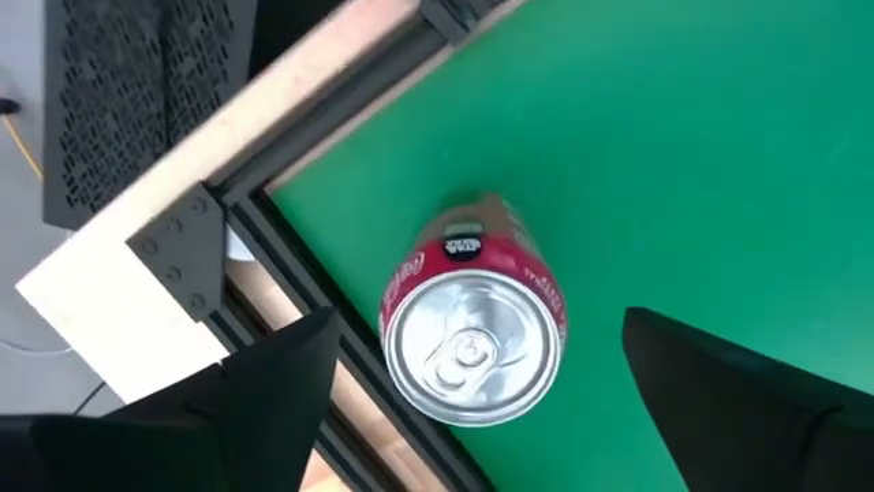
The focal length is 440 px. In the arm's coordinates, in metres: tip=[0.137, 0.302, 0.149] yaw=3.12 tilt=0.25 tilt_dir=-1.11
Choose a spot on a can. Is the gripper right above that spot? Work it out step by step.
Can: pixel (471, 308)
Spot straight below the gripper: (483, 313)
Offset right in the picture: about -0.004 m
Offset up in the picture: about 0.001 m
Picture right, in the arm's axes = (cos(yaw), sin(yaw)) = (cos(3.12), sin(3.12)) = (-1.000, 0.022)
Picture up, in the arm's axes = (-sin(yaw), cos(yaw)) = (-0.022, -1.000)
Move = offset right * picture right + offset up * picture up = -0.004 * (-1.000, 0.022) + 0.001 * (-0.022, -1.000) = (0.004, -0.001) m
Target = tip + move = (0.137, 0.302) + (0.004, -0.001) = (0.141, 0.301) m
Distance to move = sqrt(0.004^2 + (-0.001)^2) = 0.004 m
Lined up (within 0.02 m)? 0.004 < 0.02, so yes
